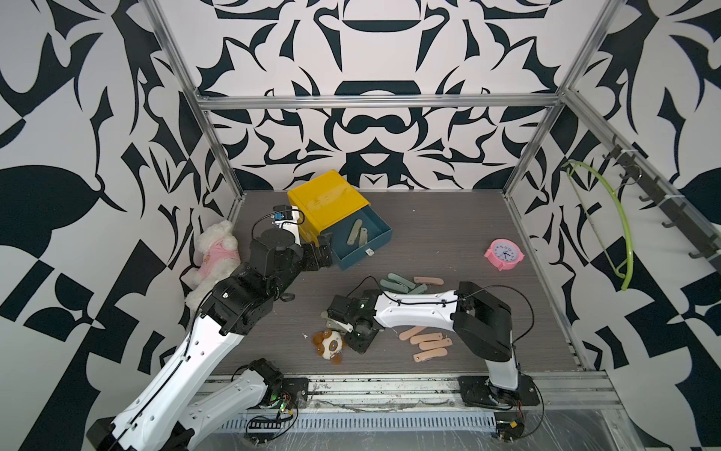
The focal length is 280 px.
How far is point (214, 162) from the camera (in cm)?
110.0
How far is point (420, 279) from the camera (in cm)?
95.6
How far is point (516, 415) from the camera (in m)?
0.73
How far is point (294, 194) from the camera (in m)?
0.91
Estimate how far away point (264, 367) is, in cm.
67.2
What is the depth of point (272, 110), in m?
0.98
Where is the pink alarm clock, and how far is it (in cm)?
(503, 254), 100.6 cm
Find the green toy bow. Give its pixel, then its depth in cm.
(626, 285), 68.7 cm
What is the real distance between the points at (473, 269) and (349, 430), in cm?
61.7
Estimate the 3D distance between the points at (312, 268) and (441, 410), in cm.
52.0
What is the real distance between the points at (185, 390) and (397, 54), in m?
0.93
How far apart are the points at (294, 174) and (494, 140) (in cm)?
80.5
